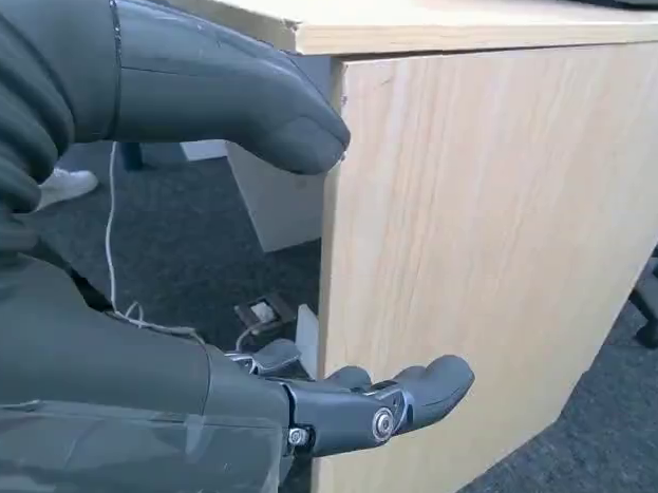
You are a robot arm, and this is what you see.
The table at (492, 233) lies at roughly 40.0 centimetres from the camera.
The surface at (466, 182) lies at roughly 34.2 centimetres from the camera.
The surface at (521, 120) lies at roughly 34.0 centimetres from the camera.
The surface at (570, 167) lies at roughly 41.4 centimetres from the camera.
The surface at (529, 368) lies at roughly 63.4 centimetres from the camera.
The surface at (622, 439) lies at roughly 85.9 centimetres from the camera.
